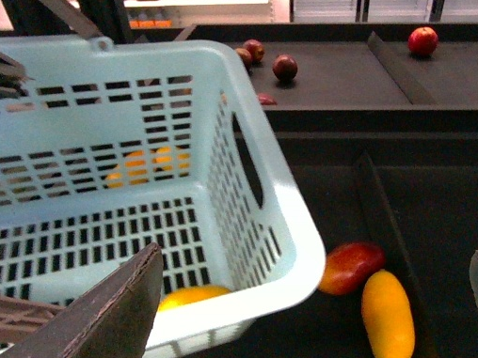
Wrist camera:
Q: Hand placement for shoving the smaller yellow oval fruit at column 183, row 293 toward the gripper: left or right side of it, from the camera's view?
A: left
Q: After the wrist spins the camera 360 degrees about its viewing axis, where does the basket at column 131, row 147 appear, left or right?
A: left
